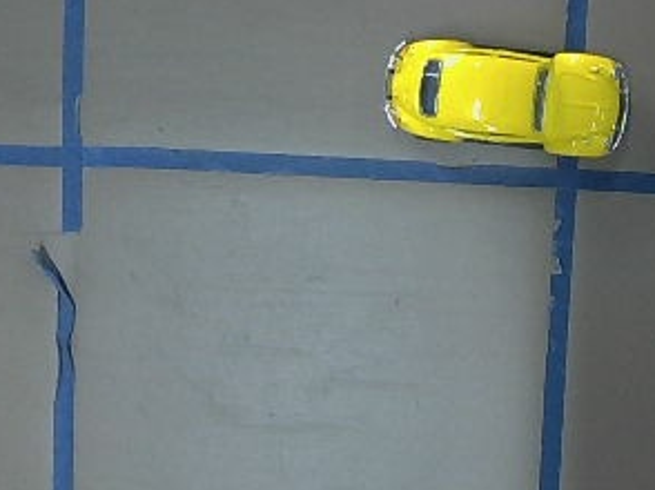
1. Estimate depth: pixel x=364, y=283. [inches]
approx. 20.1in
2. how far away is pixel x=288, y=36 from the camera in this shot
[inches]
approx. 19.7in
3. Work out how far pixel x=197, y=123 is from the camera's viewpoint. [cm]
approx. 51.5cm
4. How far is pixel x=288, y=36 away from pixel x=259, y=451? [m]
approx. 0.205m
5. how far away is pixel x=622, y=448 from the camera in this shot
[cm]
approx. 49.9cm
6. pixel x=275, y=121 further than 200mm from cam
yep
